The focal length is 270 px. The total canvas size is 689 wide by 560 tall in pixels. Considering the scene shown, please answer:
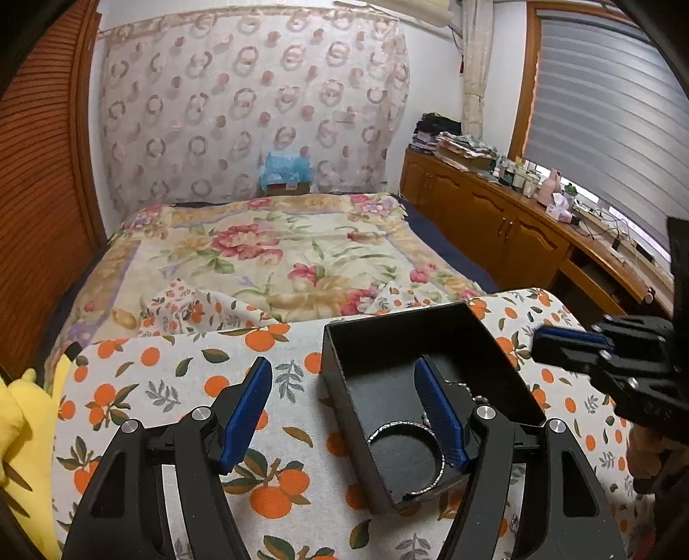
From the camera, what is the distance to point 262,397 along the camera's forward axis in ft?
0.337

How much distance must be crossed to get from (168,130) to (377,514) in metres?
2.070

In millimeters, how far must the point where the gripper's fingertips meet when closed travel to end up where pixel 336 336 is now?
55

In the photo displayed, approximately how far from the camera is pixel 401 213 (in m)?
1.267

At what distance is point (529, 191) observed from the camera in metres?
1.266

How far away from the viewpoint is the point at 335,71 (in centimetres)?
138.3

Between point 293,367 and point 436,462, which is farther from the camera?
point 293,367

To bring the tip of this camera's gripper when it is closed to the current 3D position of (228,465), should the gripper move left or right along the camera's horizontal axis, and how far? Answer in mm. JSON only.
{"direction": "left", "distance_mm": 34}

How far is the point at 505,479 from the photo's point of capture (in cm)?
4.5

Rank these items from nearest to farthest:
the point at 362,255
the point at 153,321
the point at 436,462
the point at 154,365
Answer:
the point at 436,462 < the point at 154,365 < the point at 153,321 < the point at 362,255

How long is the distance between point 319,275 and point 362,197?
2.397 feet

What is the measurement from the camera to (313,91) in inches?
57.29

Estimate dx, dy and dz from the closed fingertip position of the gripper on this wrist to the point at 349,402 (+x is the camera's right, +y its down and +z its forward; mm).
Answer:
(3, 28, 13)

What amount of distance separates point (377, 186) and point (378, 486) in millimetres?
2161

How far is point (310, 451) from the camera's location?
0.162 meters

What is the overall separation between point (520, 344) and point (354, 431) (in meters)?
0.241

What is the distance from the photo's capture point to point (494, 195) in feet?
4.208

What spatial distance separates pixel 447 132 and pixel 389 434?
2102mm

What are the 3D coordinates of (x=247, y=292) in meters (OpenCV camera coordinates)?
(-0.264, -0.003, 0.695)

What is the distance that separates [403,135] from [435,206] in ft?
2.268

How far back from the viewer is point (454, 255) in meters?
1.012

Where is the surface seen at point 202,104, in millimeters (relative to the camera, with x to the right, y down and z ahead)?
(-941, -1251, 1239)

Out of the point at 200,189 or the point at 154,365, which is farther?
the point at 200,189

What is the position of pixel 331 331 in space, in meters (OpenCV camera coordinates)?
(-0.009, 0.027, 0.182)

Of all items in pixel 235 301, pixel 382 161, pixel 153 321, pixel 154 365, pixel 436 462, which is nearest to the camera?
pixel 436 462

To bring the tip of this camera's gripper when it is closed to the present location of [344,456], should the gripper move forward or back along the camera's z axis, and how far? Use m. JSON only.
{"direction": "forward", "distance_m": 0.031}

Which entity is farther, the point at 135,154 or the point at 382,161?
the point at 382,161
